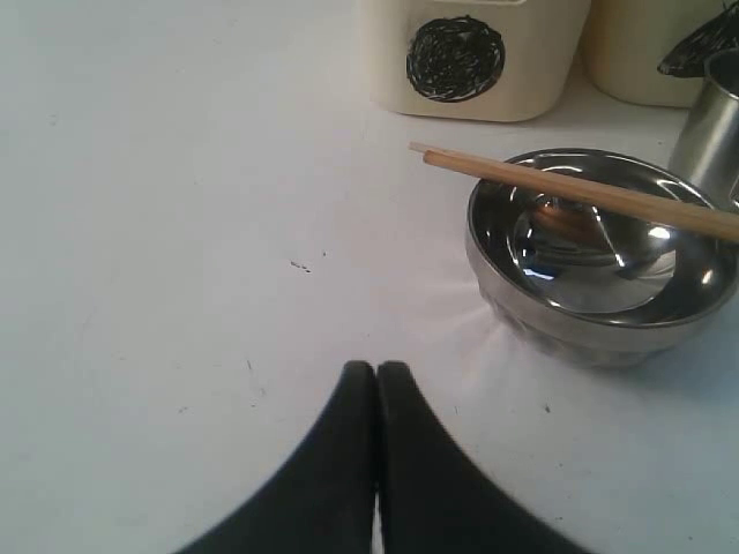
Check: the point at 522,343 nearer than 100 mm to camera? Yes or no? no
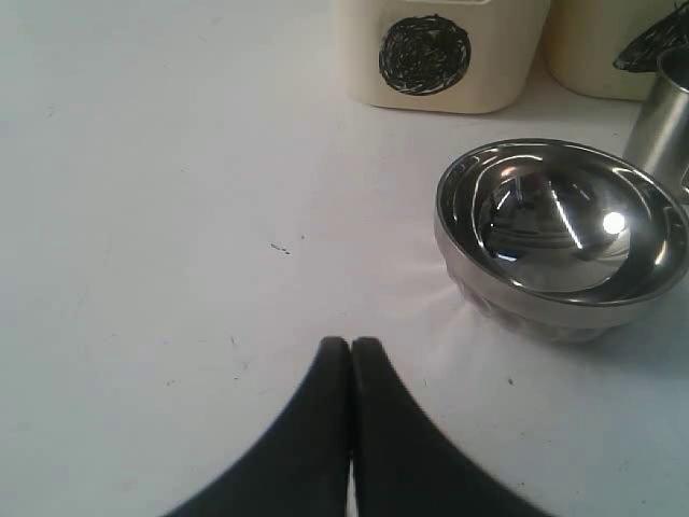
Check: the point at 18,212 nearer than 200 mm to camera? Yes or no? no
